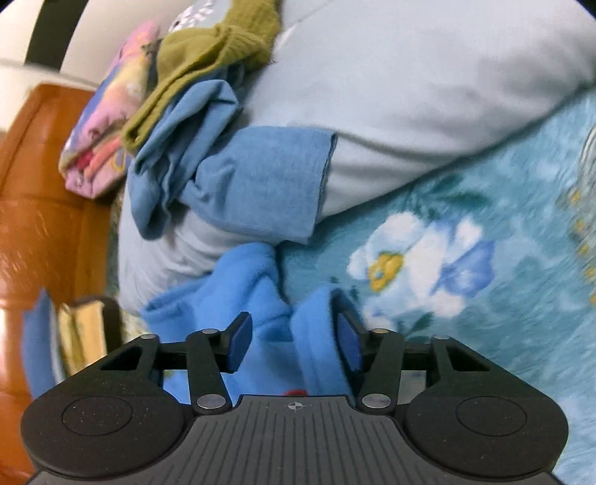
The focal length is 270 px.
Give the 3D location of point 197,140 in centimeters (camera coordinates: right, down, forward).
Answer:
(-8.0, -9.6, 20.8)

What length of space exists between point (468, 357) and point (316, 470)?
0.194 feet

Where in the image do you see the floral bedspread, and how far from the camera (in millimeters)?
(466, 284), 142 millimeters

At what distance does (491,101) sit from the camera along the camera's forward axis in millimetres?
109

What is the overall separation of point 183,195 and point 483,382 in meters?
0.243

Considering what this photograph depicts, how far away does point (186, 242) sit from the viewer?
25.5 cm

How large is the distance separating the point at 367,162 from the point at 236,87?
0.168 meters

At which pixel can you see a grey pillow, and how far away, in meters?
(409, 94), 0.134 meters

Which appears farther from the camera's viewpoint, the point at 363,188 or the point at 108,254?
the point at 108,254

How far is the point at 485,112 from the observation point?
114mm

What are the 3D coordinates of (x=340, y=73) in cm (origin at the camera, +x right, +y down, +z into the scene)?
(3.4, -13.2, 16.9)

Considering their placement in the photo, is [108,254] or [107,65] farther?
[107,65]

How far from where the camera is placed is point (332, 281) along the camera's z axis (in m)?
0.213

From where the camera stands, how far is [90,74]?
1.011 meters

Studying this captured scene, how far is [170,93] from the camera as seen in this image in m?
0.191

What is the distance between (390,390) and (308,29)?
29.4 centimetres

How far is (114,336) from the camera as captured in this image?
22.79 inches

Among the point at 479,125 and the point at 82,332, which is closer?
the point at 479,125

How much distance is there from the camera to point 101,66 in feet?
3.254
